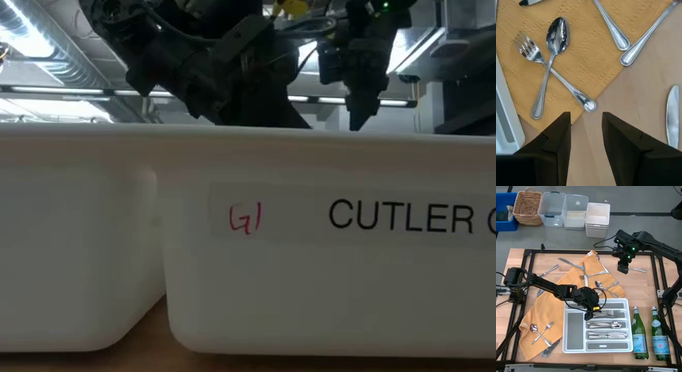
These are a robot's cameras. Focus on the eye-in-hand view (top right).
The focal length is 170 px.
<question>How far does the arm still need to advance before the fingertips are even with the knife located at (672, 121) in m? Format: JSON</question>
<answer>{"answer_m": 0.137}</answer>
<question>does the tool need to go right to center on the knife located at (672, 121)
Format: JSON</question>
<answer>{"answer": true}</answer>
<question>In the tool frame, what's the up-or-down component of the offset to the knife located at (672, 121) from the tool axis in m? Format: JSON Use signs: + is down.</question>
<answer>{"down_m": 0.081}</answer>
